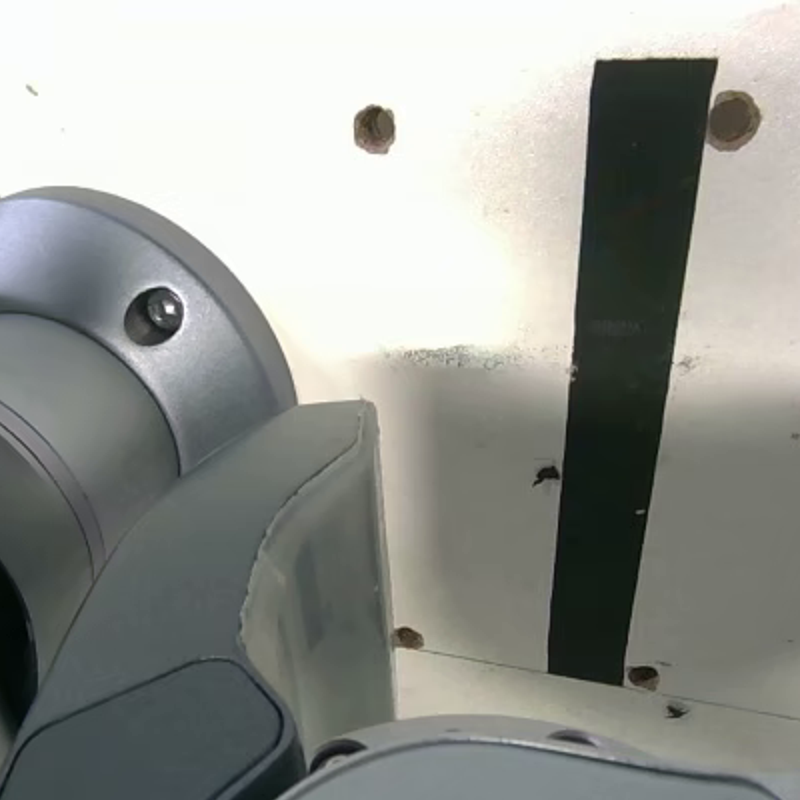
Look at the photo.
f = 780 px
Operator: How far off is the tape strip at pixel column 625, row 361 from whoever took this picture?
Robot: 6.4 in
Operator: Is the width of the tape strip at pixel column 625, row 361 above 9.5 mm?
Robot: Yes
